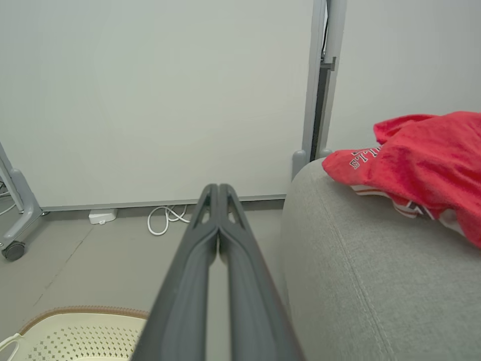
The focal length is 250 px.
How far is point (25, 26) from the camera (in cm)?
61.0
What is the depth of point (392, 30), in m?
0.588
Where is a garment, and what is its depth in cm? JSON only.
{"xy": [457, 161], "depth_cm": 23.0}
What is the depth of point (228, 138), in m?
0.753
